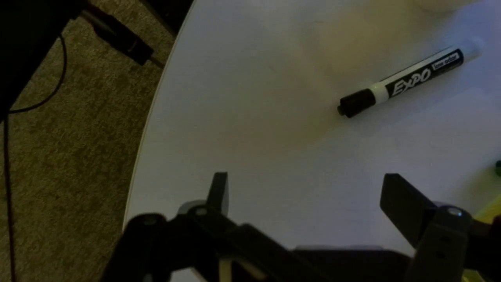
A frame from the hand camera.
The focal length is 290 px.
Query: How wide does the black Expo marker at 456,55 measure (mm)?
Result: 16 mm.
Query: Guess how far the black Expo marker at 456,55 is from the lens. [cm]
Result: 23.2 cm.
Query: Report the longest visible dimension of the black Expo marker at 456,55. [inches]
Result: 5.2 in.
